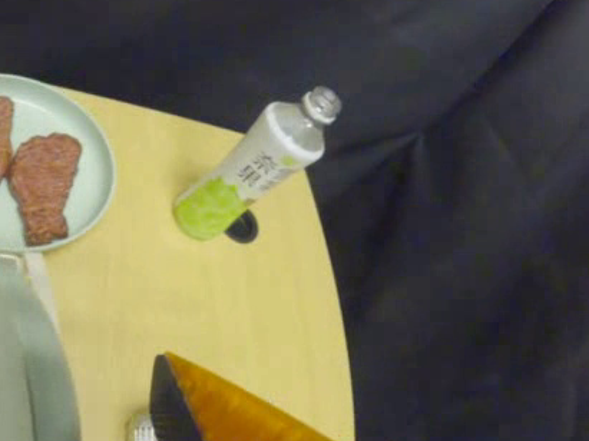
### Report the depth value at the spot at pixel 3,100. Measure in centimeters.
38.2 cm

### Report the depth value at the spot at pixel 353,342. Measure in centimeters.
94.6 cm

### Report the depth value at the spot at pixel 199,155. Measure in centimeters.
56.8 cm

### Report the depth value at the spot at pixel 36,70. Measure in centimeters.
50.2 cm

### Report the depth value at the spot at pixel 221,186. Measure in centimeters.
42.2 cm

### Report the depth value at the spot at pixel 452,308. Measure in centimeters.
81.3 cm

